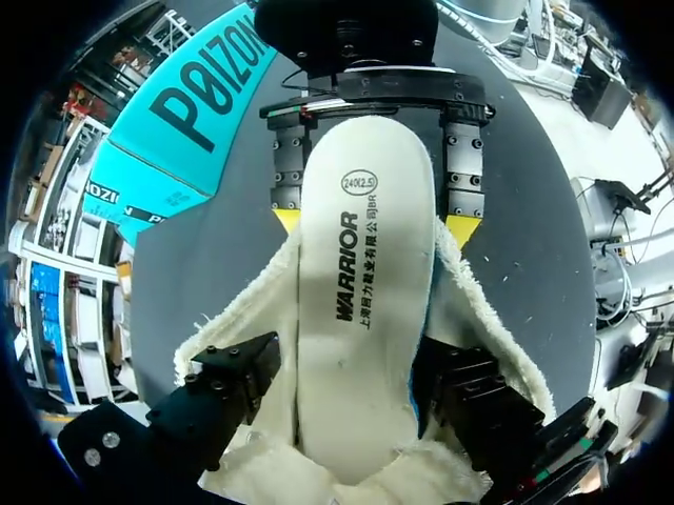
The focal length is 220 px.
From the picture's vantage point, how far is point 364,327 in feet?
0.30

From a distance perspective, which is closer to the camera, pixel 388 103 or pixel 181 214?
pixel 388 103

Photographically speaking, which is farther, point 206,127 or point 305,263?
point 206,127

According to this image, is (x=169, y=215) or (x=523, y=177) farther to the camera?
(x=169, y=215)

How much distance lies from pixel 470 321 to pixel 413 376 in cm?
3.2

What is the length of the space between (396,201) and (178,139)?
0.23 metres

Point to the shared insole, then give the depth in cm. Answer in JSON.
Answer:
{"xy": [363, 305], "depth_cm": 9.3}

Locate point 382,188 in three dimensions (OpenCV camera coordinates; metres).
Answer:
(0.017, -0.029, 0.089)

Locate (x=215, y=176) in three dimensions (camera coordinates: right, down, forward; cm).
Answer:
(-15.1, -9.7, 22.0)

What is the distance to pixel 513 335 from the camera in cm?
11.0

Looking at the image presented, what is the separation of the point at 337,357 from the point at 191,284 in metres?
0.21

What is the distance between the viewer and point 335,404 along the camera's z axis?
0.09 m

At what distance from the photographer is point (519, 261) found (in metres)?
0.12

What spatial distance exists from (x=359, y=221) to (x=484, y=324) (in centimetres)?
6.6

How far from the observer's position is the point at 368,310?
9.2 centimetres

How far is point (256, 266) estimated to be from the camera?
0.18 meters

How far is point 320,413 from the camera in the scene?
87mm

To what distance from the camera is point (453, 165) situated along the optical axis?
0.310ft
